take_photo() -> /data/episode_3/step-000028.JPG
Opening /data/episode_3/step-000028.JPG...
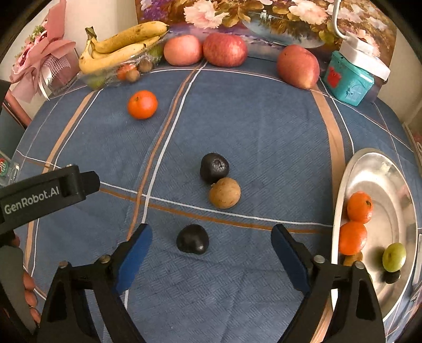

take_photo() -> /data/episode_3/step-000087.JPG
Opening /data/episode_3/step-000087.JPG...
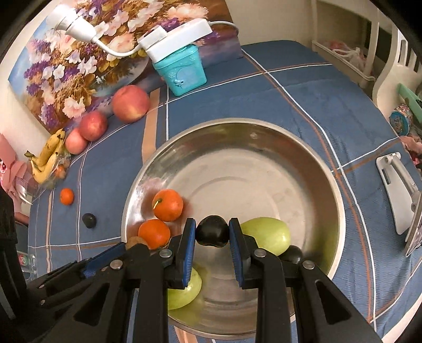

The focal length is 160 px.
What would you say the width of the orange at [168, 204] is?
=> 34 millimeters
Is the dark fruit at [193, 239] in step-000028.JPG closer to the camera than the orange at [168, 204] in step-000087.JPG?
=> yes
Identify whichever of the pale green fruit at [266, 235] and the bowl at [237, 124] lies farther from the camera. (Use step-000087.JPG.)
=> the bowl
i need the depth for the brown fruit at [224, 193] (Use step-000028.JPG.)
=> 124 millimeters
